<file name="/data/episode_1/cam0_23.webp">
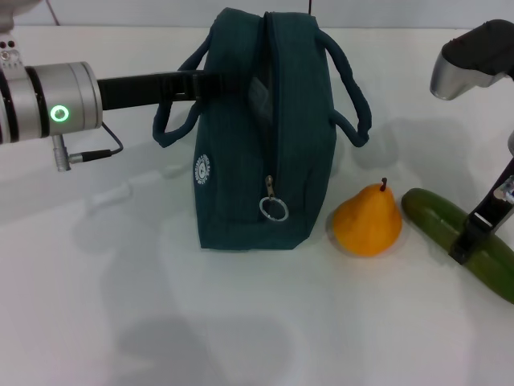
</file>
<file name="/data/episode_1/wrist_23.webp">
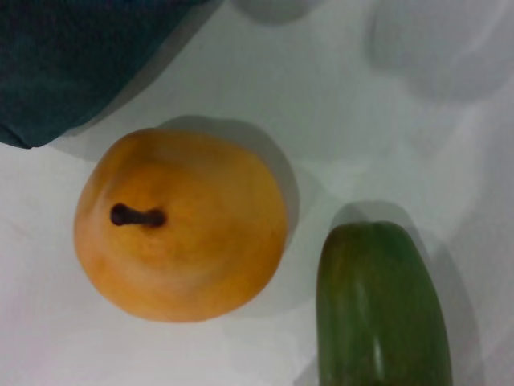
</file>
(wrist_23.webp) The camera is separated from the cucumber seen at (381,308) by 164 mm.
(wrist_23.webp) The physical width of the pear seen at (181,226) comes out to 78 mm.
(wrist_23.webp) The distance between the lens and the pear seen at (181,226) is 145 mm.
